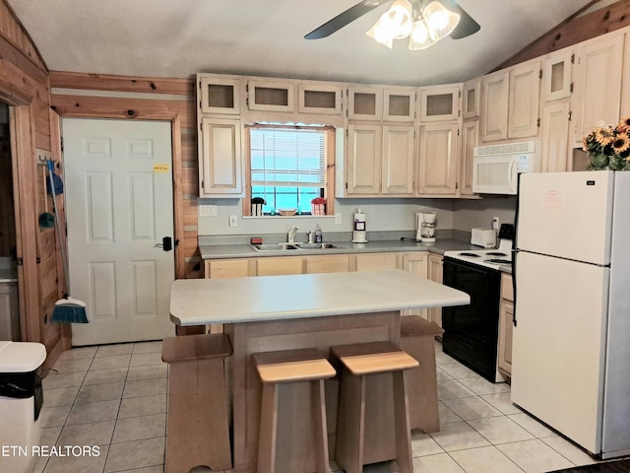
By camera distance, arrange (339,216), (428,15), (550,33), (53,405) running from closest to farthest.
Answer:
(428,15)
(53,405)
(550,33)
(339,216)

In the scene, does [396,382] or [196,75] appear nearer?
[396,382]

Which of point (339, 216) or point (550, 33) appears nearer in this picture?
point (550, 33)

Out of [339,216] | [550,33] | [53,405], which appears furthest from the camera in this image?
[339,216]

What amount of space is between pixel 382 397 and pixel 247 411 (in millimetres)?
691

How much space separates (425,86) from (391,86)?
13.8 inches

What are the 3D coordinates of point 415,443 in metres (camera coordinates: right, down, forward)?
(0.57, 1.17, 2.68)

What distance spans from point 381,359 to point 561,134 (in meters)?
2.22

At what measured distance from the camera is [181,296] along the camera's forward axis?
241 cm

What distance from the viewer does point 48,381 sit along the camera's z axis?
137 inches

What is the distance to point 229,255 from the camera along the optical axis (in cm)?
390

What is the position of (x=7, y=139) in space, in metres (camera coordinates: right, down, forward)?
(-2.28, -0.72, 3.52)

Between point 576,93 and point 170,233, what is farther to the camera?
point 170,233

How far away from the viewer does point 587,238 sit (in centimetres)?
250

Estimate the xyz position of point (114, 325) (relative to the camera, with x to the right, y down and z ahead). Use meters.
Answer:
(-1.82, 0.81, 4.30)

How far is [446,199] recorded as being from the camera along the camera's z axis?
5.04 meters

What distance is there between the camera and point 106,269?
423cm

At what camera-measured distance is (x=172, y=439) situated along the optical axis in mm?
2334

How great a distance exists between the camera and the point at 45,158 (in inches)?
149

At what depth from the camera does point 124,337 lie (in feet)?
14.2

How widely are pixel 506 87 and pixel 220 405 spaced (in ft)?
10.6

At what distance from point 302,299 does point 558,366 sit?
156cm

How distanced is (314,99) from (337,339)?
2.57m
